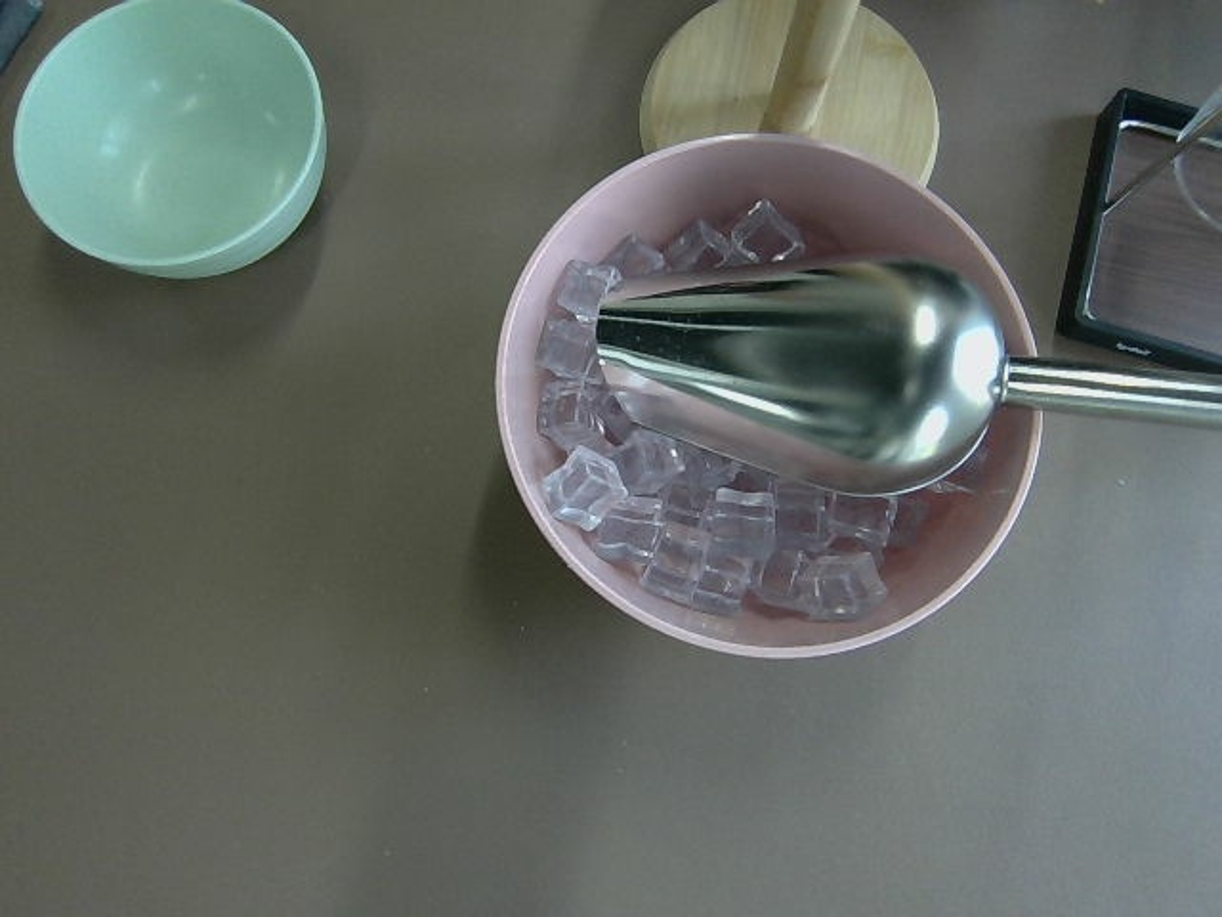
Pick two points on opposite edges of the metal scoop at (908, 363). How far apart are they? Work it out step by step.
Real span ≈ 8.1 cm
Opposite edges: (904, 260), (914, 487)
Span in the image = sqrt((914 - 904)^2 + (487 - 260)^2) = 227 px
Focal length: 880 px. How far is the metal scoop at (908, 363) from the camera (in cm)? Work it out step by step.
Distance = focal length * real span / span in the image = 880 * 8.1 / 227 = 31.4 cm
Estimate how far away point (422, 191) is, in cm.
44.0
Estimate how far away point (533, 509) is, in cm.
30.9
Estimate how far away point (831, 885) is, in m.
0.37
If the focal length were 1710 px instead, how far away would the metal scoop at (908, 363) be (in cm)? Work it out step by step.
Distance = focal length * real span / span in the image = 1710 * 8.1 / 227 = 61.0 cm
